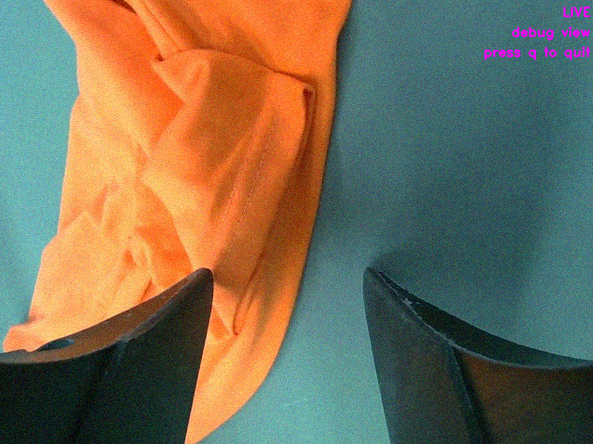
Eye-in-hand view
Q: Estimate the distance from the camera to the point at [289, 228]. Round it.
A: about 16 centimetres
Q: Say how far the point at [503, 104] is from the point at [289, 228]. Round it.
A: about 9 centimetres
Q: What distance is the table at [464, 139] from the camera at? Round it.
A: about 11 centimetres
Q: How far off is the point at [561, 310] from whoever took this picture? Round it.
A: about 11 centimetres
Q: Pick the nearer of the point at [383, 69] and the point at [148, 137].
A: the point at [383, 69]
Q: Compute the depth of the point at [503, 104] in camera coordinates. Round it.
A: about 11 centimetres
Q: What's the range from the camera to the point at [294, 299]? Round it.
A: about 18 centimetres
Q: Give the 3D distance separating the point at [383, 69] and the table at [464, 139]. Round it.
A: about 4 centimetres
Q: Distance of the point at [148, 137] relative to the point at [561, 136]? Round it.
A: about 14 centimetres
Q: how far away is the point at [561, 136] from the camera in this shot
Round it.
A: about 10 centimetres
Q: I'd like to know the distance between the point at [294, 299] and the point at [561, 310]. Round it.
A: about 11 centimetres
